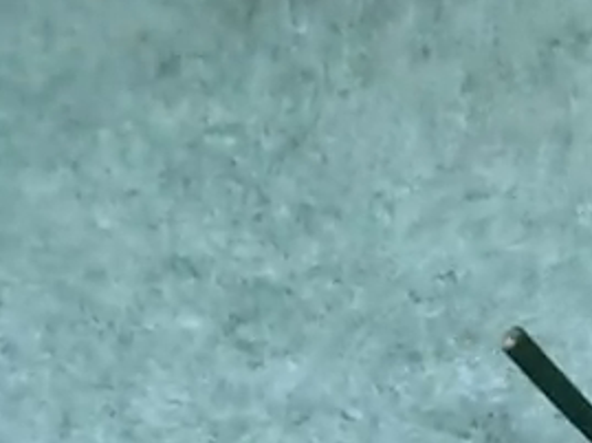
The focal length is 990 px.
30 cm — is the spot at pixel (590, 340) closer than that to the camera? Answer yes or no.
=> Yes.
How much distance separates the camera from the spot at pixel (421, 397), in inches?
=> 8 in.
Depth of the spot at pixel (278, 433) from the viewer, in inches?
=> 8 in.
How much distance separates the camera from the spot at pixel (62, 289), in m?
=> 0.20 m.
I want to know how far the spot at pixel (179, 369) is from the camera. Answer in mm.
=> 200 mm.
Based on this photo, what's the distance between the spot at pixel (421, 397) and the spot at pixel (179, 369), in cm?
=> 5 cm.
